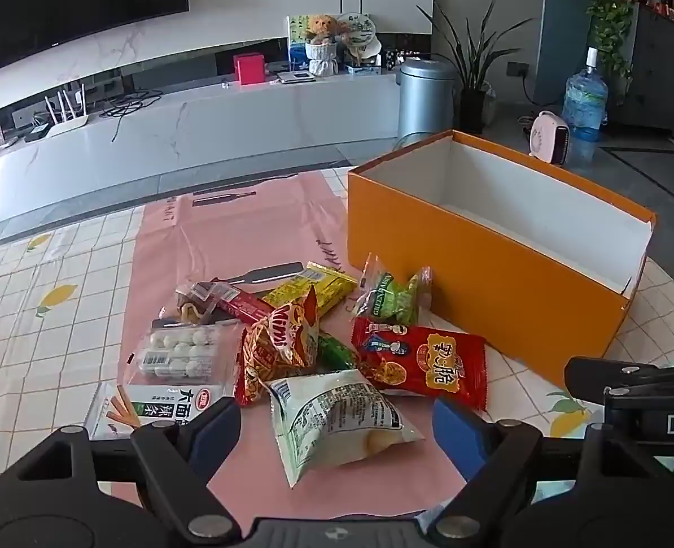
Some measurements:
<question>How much distance lies between pixel (269,443) and pixel (92,392), point to point?
A: 145.7 centimetres B: 73.5 centimetres C: 37.1 centimetres D: 18.7 centimetres</question>
<answer>D</answer>
<question>How much distance lies between pixel (575,146) and pixel (282,281), point to point?
A: 223.4 centimetres B: 145.1 centimetres C: 94.3 centimetres D: 344.0 centimetres</question>
<answer>A</answer>
<question>How much distance lies between pixel (579,310) and pixel (287,448), point to point?
A: 14.2 centimetres B: 25.2 centimetres</question>
<answer>B</answer>
